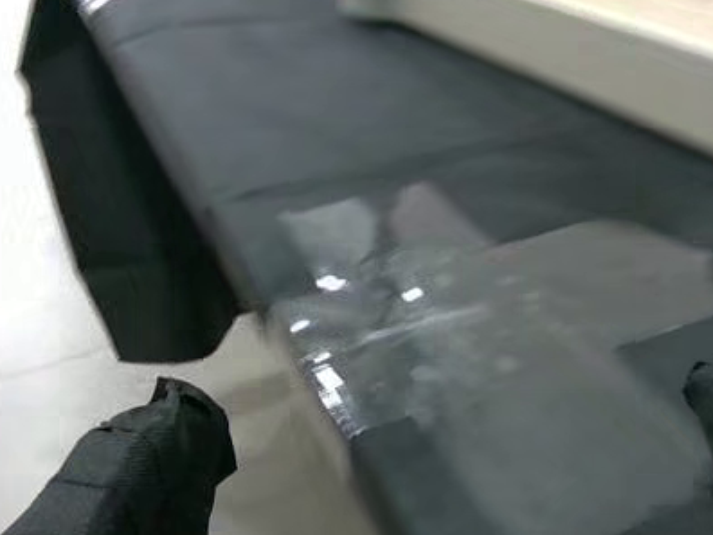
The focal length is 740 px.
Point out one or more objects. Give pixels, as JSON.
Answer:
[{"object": "flat clear plastic bag", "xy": [514, 350]}]

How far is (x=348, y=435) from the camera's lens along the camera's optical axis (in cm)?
16.7

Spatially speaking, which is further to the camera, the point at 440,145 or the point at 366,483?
the point at 440,145

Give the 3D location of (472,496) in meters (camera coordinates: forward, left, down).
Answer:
(0.147, -0.024, 0.048)

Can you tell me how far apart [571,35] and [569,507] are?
9.50 inches

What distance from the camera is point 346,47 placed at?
0.394 metres

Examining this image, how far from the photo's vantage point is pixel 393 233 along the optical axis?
240mm

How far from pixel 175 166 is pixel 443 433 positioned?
0.190 metres

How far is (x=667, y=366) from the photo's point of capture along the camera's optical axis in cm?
17.7

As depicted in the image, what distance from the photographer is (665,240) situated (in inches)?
8.91

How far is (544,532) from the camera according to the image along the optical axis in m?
0.138

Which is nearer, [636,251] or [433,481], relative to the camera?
[433,481]

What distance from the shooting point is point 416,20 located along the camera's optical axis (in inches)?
16.24

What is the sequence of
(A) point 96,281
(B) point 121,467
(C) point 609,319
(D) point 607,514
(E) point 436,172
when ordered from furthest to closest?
(A) point 96,281 → (E) point 436,172 → (C) point 609,319 → (D) point 607,514 → (B) point 121,467

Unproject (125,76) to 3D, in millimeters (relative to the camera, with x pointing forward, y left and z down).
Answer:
(389, 116, -96)

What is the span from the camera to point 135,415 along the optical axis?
8.9 cm

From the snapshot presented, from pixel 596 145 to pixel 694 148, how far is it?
0.037 metres

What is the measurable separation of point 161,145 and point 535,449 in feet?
0.761
